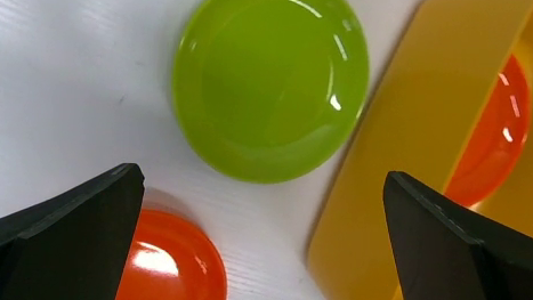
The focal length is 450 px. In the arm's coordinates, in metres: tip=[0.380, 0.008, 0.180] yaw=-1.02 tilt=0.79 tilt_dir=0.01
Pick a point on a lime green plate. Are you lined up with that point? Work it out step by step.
Lime green plate: at (269, 79)
Where the gripper would land if lowered straight down: (154, 99)
Gap right in the picture ≈ 0.081 m
Gap up in the picture ≈ 0.009 m
Picture right, in the arm's axes = (cos(yaw), sin(yaw)) = (cos(-1.02), sin(-1.02)) = (0.523, -0.852)
Picture up, in the arm's axes = (-sin(yaw), cos(yaw)) = (0.852, 0.523)
Move = gap right × picture right + gap up × picture up = 0.081 × (0.523, -0.852) + 0.009 × (0.852, 0.523) = (0.050, -0.064) m
Target = tip + move = (0.380, 0.008) + (0.050, -0.064) = (0.430, -0.056) m
Distance to move = √(0.050² + (-0.064)²) = 0.081 m
Lined up (within 0.02 m)? 0.081 ≥ 0.02, so no
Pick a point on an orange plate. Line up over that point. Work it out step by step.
Orange plate: at (172, 288)
Where the gripper would land if lowered straight down: (154, 99)
Gap right in the picture ≈ 0.004 m
Gap up in the picture ≈ -0.141 m
Picture right, in the arm's axes = (cos(yaw), sin(yaw)) = (cos(-1.02), sin(-1.02)) = (0.523, -0.852)
Picture up, in the arm's axes = (-sin(yaw), cos(yaw)) = (0.852, 0.523)
Move = gap right × picture right + gap up × picture up = 0.004 × (0.523, -0.852) + (-0.141) × (0.852, 0.523) = (-0.118, -0.077) m
Target = tip + move = (0.380, 0.008) + (-0.118, -0.077) = (0.262, -0.069) m
Distance to move = √((-0.118)² + (-0.077)²) = 0.141 m
Already lined up (within 0.02 m)? 0.141 ≥ 0.02, so no
